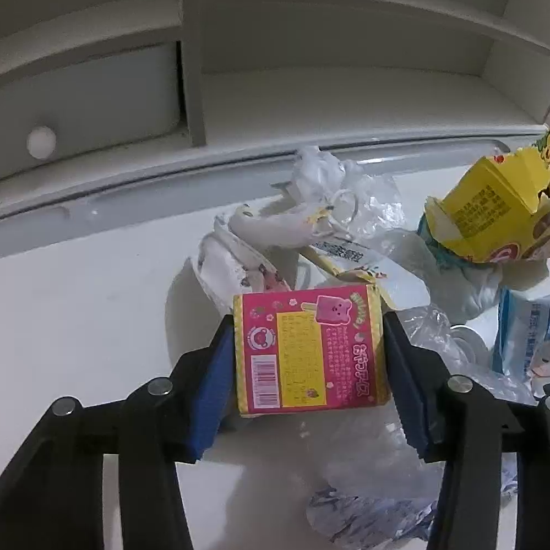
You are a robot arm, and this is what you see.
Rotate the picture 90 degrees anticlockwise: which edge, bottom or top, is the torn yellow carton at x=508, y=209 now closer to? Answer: top
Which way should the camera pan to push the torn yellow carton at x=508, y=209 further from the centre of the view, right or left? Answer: left
